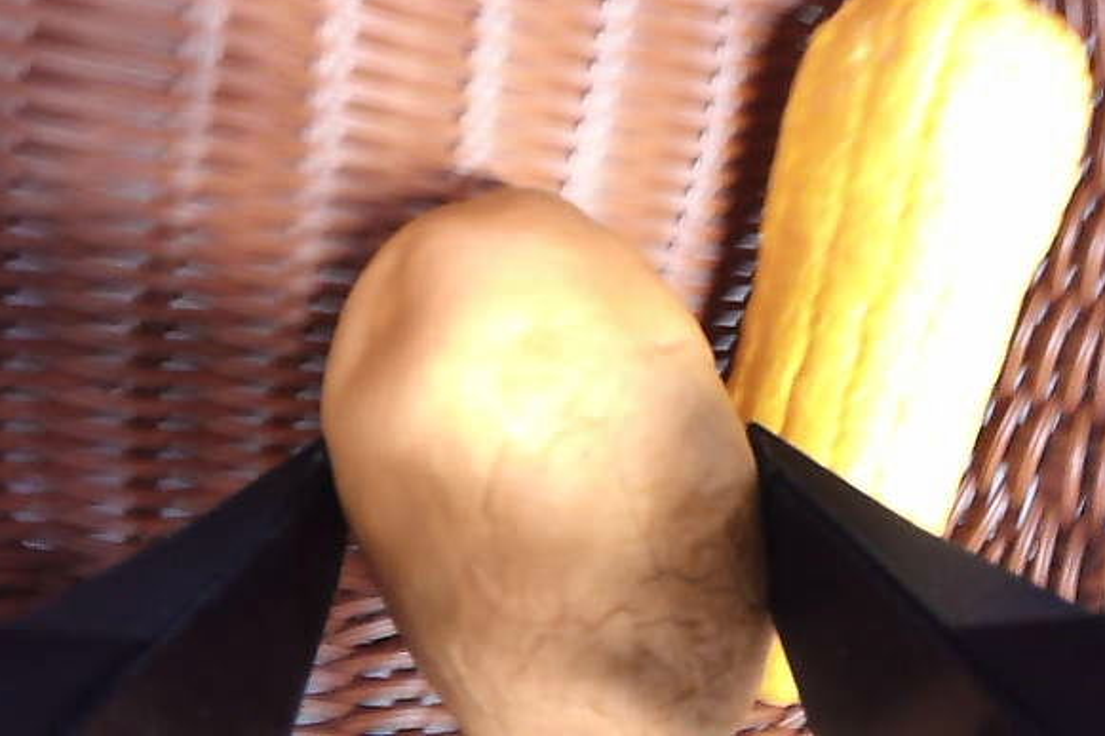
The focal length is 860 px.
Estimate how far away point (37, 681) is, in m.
0.06
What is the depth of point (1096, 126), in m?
0.18
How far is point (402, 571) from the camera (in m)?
0.10
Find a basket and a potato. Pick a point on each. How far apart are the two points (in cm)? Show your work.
Basket: at (225, 46), depth ~ 13.7 cm
Potato: at (546, 474), depth ~ 9.6 cm
Gap across the image ~ 7.8 cm
Depth gap = 13.7 - 9.6 = 4.1 cm
Total distance = sqrt(gap across the image**2 + depth gap**2) = sqrt(7.8**2 + 4.1**2) = 8.8 cm
